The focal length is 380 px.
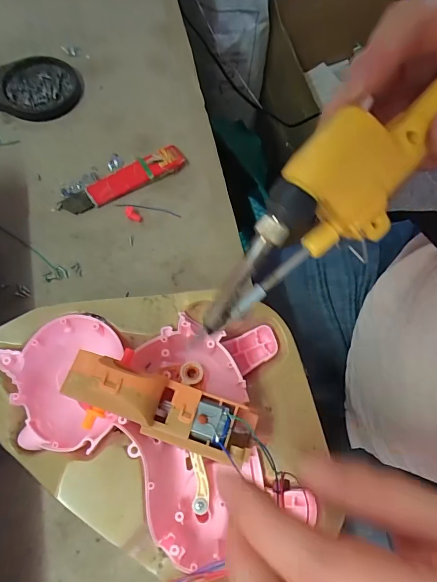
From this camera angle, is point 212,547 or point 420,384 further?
point 420,384

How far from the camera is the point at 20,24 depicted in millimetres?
347

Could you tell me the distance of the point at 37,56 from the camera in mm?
348

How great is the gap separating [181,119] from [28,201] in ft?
0.485

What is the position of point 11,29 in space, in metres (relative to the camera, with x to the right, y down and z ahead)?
(-0.187, -0.236, 0.346)

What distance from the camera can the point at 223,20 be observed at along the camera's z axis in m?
0.688

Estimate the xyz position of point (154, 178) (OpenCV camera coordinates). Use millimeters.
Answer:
(-52, -91, 310)

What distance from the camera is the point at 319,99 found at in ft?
2.936

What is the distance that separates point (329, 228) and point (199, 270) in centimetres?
13.6

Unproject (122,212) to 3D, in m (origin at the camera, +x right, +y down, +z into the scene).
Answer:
(-0.075, -0.061, 0.296)

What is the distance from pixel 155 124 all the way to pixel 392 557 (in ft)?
1.101

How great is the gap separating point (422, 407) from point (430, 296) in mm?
79

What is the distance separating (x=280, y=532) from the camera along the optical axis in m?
0.107

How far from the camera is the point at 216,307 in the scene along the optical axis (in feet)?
0.528

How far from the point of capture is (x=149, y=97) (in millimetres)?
344

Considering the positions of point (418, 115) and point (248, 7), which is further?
point (248, 7)

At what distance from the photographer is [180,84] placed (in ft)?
1.171

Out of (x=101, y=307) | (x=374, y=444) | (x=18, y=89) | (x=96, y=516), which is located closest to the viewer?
(x=96, y=516)

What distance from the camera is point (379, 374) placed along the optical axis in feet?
0.922

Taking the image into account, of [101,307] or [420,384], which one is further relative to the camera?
[420,384]

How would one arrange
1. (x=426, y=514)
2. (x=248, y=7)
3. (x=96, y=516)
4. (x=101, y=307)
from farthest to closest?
(x=248, y=7)
(x=101, y=307)
(x=96, y=516)
(x=426, y=514)

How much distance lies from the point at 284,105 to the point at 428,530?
0.829 metres

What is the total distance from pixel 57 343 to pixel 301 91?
70.6cm
